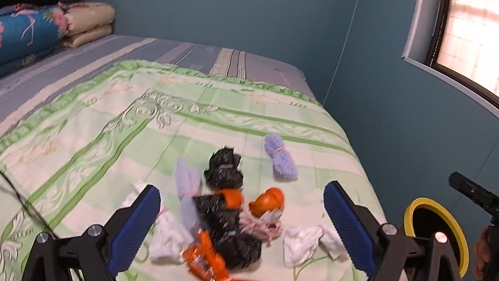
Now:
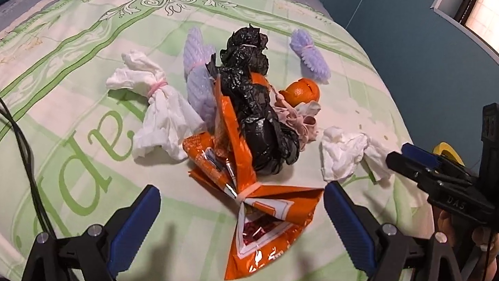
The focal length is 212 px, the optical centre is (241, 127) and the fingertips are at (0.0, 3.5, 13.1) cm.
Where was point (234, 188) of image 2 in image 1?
out of view
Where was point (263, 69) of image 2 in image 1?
[238, 183]
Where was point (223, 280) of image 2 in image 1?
out of view
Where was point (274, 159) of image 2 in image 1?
[242, 260]
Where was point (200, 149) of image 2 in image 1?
[193, 257]
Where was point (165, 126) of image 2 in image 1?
[169, 241]
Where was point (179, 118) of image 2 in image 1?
[178, 237]
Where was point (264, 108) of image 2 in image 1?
[234, 227]
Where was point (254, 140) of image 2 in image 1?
[227, 252]
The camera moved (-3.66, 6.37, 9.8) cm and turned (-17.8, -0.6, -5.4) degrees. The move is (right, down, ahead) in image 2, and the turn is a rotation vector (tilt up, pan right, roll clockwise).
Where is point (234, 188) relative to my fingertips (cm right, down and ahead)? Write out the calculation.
Same point in image 1: out of view, so can't triangulate
Depth ~ 14.7 cm
Right of the camera ~ -0.5 cm
Down from the camera ~ 4.4 cm
Offset = (right, down, depth) - fingertips = (-0.5, 4.4, 14.7) - (0.0, 3.5, 13.1) = (-0.5, 0.9, 1.6) cm
Is that point where the fingertips would close? maybe
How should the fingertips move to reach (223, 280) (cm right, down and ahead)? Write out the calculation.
Same point in image 1: out of view, so can't triangulate
Depth ~ 12.5 cm
Right of the camera ~ -1.3 cm
Down from the camera ~ 11.1 cm
Offset = (right, down, depth) - fingertips = (-1.3, 11.1, 12.5) - (0.0, 3.5, 13.1) = (-1.3, 7.6, -0.6) cm
Is that point where the fingertips would close? no
